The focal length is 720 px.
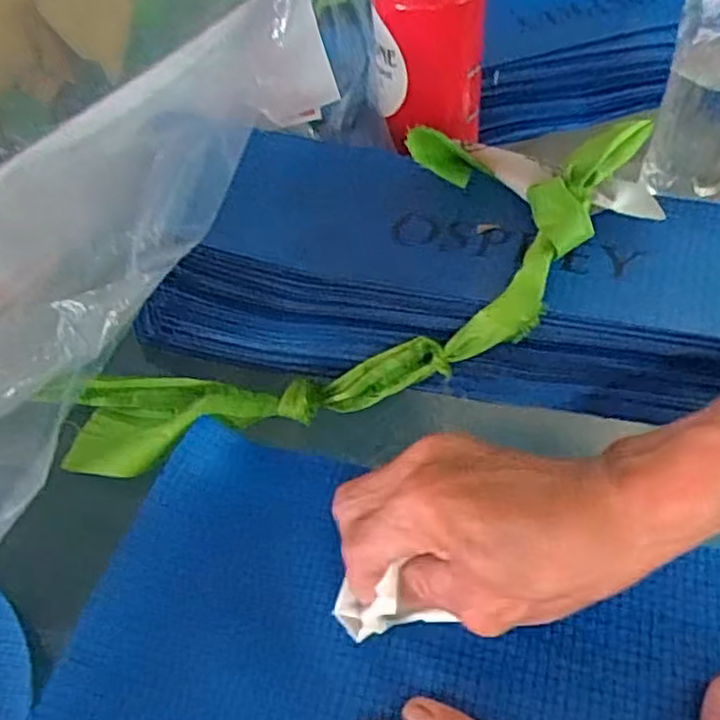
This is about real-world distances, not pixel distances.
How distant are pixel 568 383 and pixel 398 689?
0.548ft

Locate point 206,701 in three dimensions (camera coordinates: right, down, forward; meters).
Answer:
(-0.065, 0.145, 0.306)

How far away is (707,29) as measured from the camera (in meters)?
0.37

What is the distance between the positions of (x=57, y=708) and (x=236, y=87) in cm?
34.5

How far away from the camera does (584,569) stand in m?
0.25

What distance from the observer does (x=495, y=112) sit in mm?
531

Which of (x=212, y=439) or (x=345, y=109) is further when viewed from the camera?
(x=345, y=109)

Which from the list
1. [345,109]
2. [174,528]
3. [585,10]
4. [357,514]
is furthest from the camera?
[585,10]

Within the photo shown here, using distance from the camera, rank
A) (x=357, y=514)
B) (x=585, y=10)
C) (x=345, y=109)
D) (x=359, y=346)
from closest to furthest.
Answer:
1. (x=357, y=514)
2. (x=359, y=346)
3. (x=345, y=109)
4. (x=585, y=10)

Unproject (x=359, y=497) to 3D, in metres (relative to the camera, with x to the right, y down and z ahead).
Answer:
(0.000, 0.057, 0.298)

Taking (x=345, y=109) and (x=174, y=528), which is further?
(x=345, y=109)

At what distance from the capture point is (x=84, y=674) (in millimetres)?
308

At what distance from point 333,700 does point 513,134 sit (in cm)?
41.2

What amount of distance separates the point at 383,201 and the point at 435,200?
28 mm

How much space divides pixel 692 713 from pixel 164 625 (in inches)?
8.85

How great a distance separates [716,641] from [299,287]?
0.25 meters

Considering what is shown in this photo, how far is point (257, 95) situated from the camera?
0.45m

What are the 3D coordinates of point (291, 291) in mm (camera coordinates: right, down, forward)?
(-36, -36, 378)

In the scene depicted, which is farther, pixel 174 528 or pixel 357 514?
pixel 174 528

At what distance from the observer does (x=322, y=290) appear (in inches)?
14.72

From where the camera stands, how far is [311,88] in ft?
1.68

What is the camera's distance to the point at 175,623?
32.4 cm

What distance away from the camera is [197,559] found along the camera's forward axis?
1.118ft
